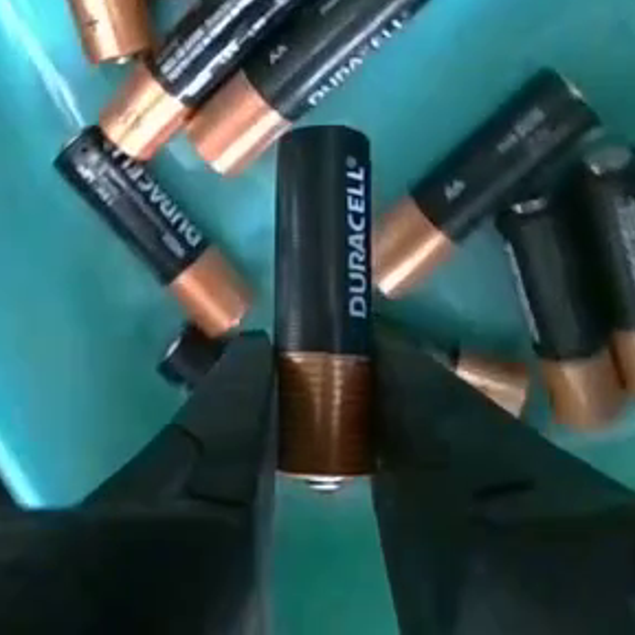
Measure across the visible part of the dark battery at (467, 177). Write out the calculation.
Actual span ≈ 1.4 cm
Edges: (446, 154), (496, 210)
Span in pixels = √((496 - 446)² + (210 - 154)²) = 75 px
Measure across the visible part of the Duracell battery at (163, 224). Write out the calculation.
Actual span ≈ 1.2 cm
Edges: (135, 250), (181, 209)
Span in pixels = √((181 - 135)² + (250 - 209)²) = 62 px
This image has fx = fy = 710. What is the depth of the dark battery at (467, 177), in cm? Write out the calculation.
Distance = focal length × actual span / span in pixels = 710 × 1.4 / 75 = 13.3 cm
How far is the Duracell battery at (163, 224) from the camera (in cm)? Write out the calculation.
Distance = focal length × actual span / span in pixels = 710 × 1.2 / 62 = 13.7 cm
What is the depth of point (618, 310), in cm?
13.2
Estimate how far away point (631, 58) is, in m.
0.127
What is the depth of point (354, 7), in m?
0.121
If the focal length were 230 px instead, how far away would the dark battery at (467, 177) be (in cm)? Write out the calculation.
Distance = focal length × actual span / span in pixels = 230 × 1.4 / 75 = 4.3 cm
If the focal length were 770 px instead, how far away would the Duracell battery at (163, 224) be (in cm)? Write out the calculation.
Distance = focal length × actual span / span in pixels = 770 × 1.2 / 62 = 14.9 cm
